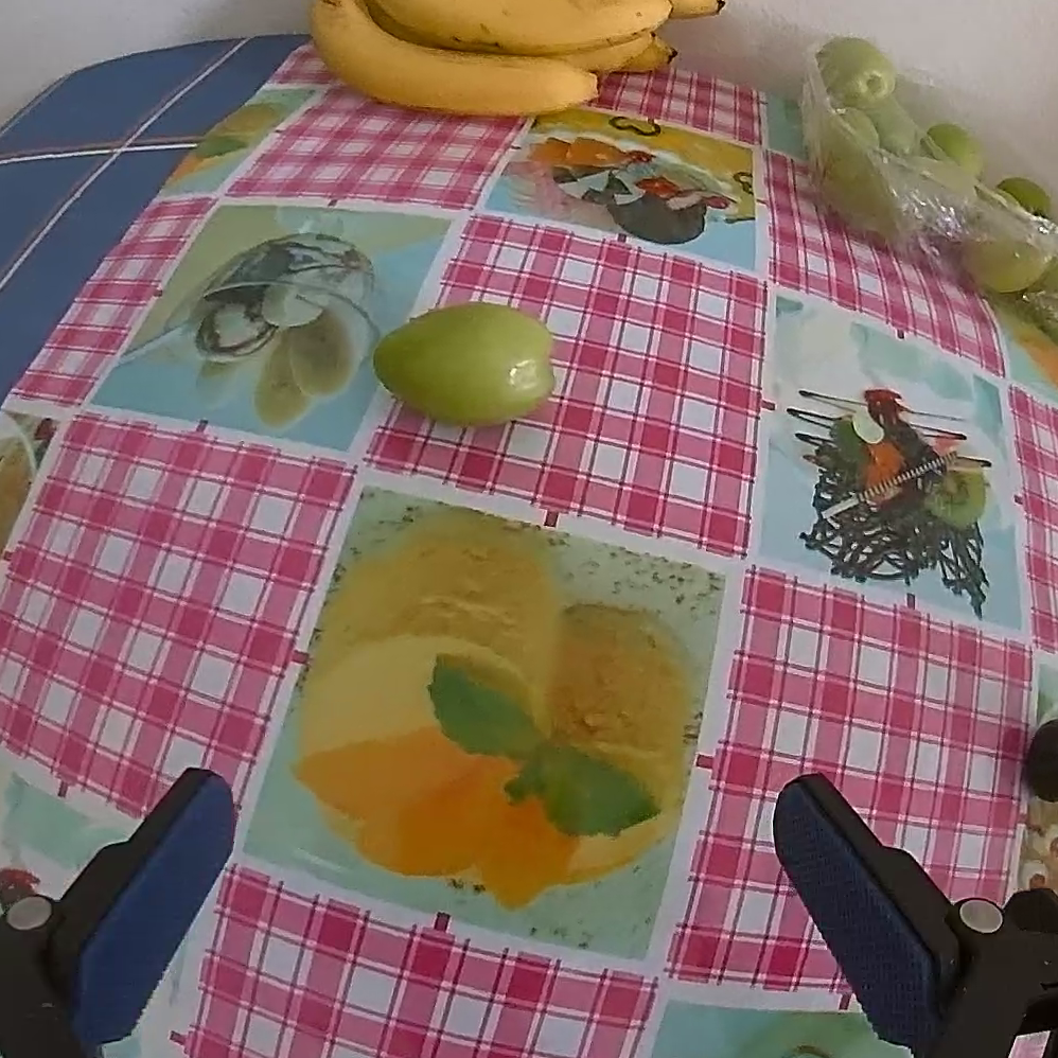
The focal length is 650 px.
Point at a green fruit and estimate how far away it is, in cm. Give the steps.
Position in the image: (466, 365)
Opposite edges: (373, 364), (550, 364)
Span in the image = 550 − 373 = 177 px
Physical span ≈ 5.2 cm
Depth = focal length × physical span / span in the image = 650 × 5.2 / 177 = 19.1 cm
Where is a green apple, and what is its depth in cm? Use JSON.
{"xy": [950, 140], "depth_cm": 23.2}
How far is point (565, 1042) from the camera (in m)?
0.142
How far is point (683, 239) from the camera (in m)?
0.233
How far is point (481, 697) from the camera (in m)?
0.175
